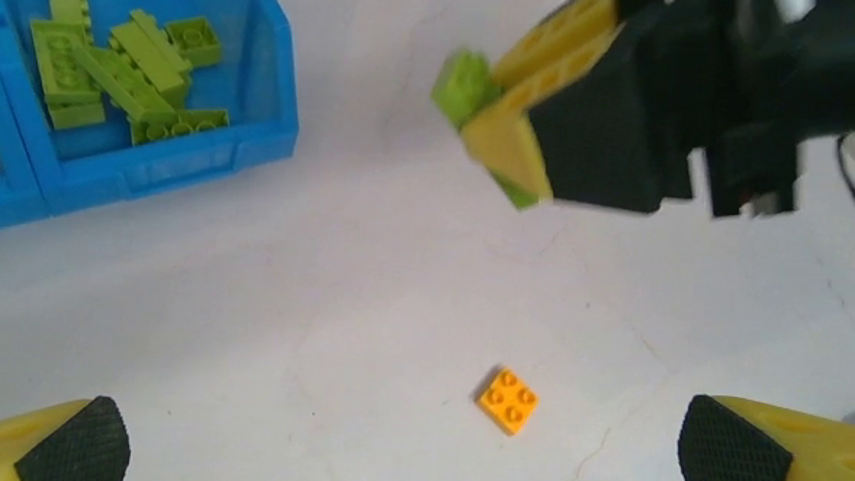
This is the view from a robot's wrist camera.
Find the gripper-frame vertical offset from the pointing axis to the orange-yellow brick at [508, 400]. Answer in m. Down 0.198 metres.
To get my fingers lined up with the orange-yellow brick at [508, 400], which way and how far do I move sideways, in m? Right 0.073 metres.
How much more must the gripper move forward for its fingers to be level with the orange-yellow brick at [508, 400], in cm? Around 21.3 centimetres.
